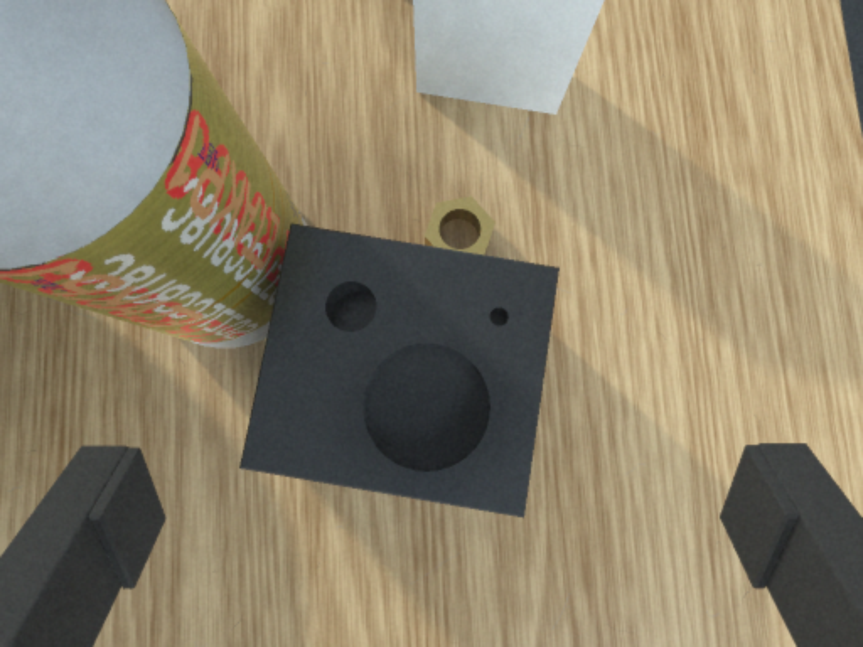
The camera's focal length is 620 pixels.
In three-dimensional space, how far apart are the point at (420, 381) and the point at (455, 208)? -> 0.07 m
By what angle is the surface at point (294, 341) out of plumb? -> 90°
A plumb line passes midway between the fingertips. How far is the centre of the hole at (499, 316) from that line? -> 0.04 m
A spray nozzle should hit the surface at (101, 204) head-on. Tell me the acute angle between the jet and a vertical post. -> 90°
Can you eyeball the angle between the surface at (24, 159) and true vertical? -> 23°
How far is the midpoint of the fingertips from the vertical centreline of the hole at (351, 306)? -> 0.04 m
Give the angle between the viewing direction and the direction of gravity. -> 9°
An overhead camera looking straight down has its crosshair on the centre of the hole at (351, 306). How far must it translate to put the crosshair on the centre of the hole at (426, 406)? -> 0.03 m
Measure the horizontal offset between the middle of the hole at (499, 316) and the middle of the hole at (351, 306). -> 0.03 m
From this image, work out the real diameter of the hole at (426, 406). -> 0.03 m
